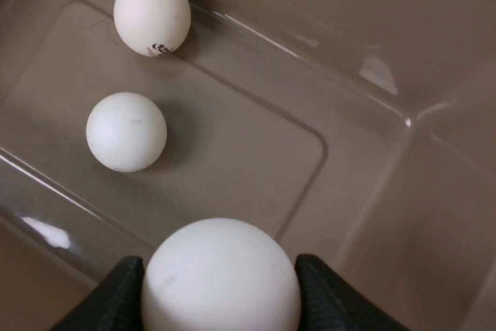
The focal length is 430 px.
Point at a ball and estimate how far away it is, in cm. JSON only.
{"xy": [220, 286], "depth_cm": 9.4}
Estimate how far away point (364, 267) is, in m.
0.20
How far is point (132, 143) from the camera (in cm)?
20.4
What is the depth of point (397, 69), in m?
0.21
